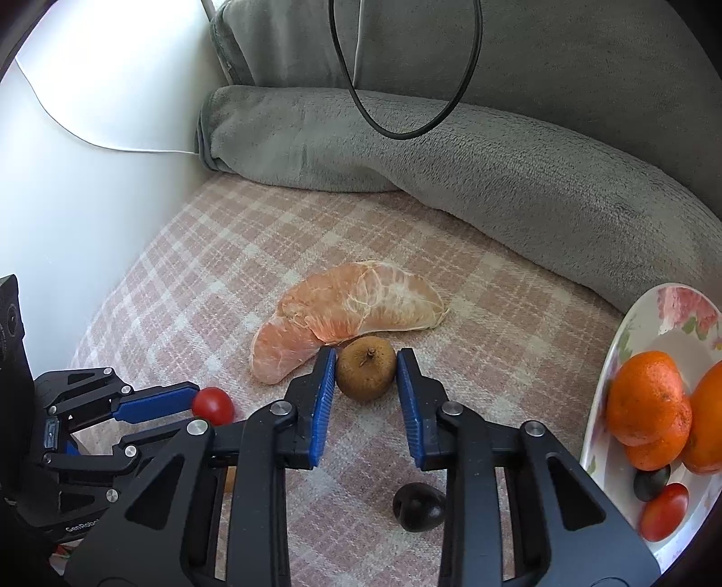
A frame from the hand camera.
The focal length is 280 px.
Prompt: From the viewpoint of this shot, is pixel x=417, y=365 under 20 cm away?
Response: yes

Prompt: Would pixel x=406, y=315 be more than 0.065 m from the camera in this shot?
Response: yes

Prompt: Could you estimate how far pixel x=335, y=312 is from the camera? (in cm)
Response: approximately 13.4 cm

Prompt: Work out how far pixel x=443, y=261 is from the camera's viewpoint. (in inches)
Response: approximately 6.3 in

